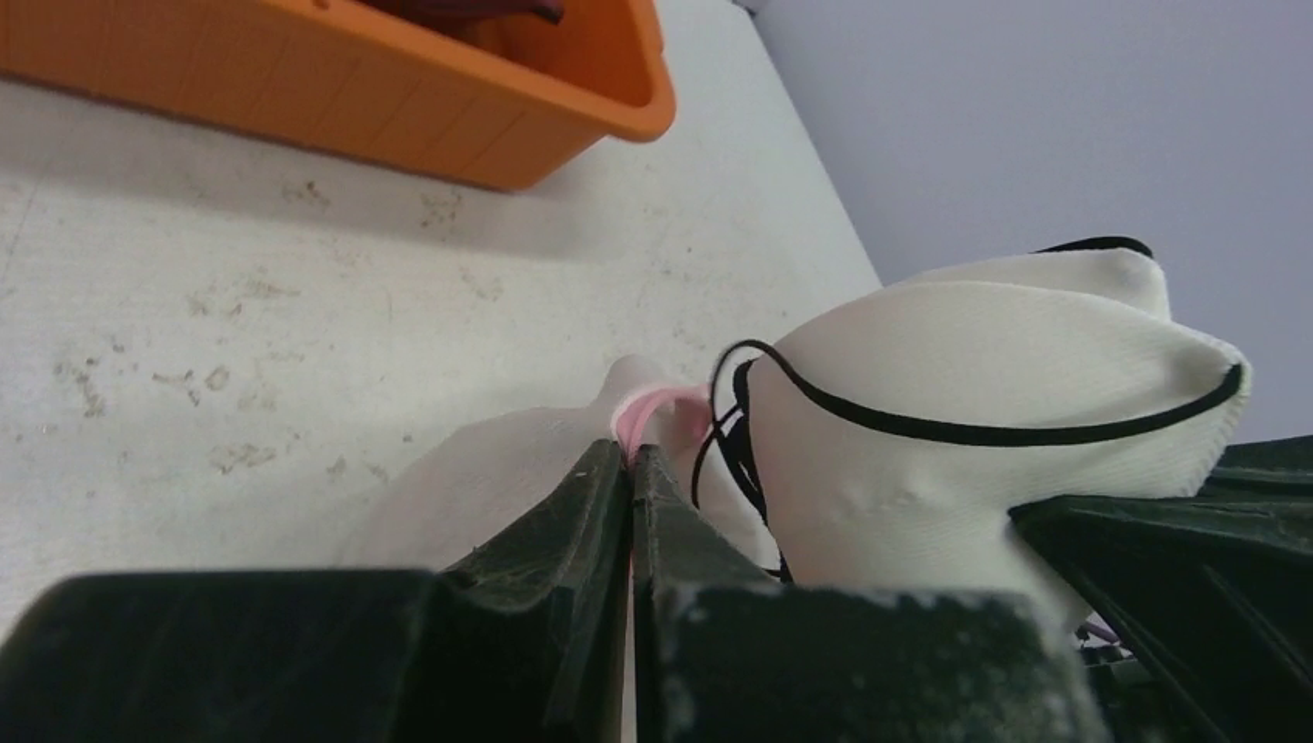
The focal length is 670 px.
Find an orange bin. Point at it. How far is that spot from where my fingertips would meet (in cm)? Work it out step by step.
Where the fingertips would meet: pixel (629, 456), depth ≈ 14.9 cm
Orange bin: pixel (311, 73), depth ≈ 26.1 cm
Ahead = object depth - fingertip depth = 26.1 - 14.9 = 11.2 cm
Right of the fingertips ≈ -12.9 cm
Down from the fingertips ≈ -13.7 cm
Distance = √(ahead² + right² + down²) = √(11.2² + (-12.9)² + (-13.7)²) = 21.9 cm
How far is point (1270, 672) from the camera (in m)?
0.155
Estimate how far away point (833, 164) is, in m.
0.808
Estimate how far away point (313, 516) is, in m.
0.258
